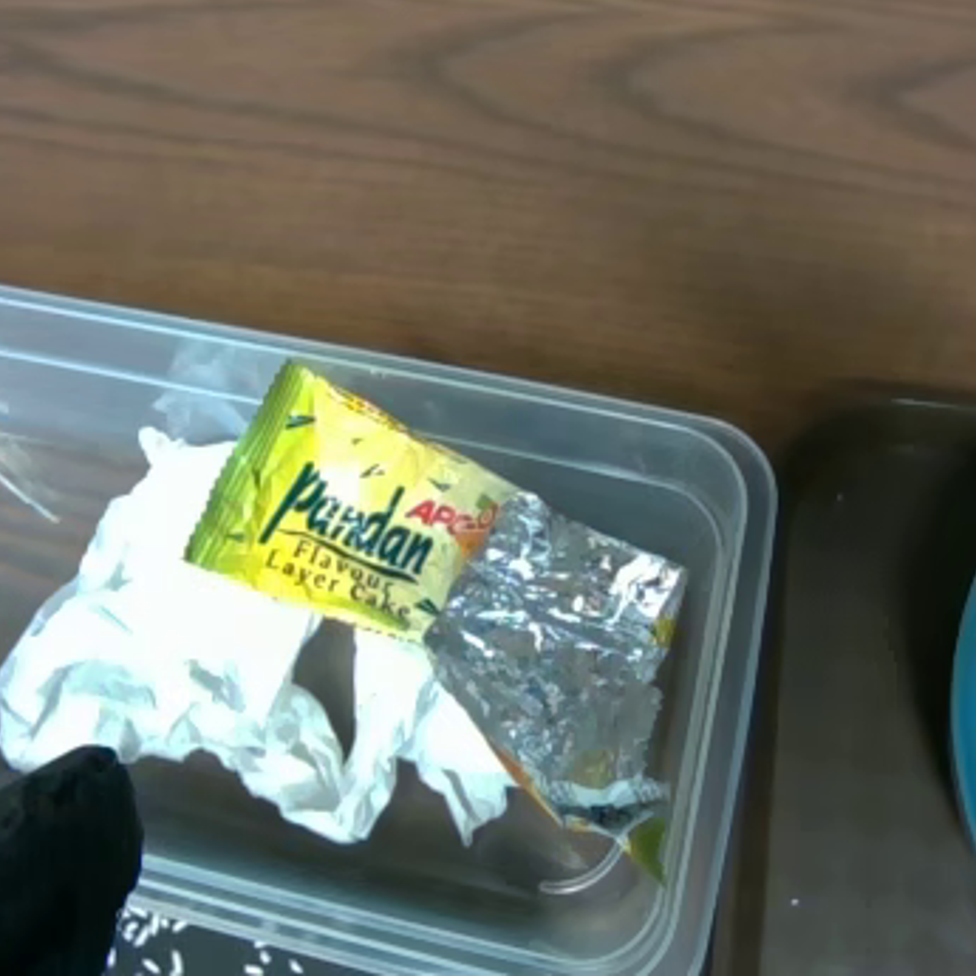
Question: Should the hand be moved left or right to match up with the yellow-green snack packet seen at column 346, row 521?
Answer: left

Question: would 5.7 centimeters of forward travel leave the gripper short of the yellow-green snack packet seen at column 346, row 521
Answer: yes

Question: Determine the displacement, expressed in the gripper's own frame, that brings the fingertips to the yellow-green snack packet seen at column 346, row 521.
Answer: left 5.5 centimeters, down 4.7 centimeters, forward 14.0 centimeters

